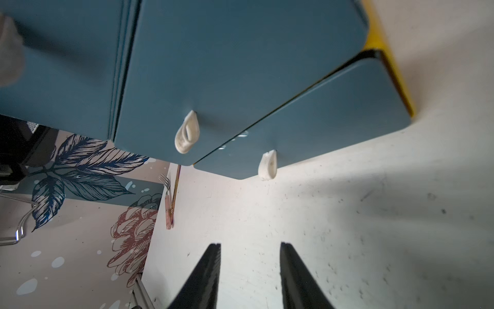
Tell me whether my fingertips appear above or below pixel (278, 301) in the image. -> Above
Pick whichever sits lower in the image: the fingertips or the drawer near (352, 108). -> The fingertips
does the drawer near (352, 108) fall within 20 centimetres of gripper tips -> Yes
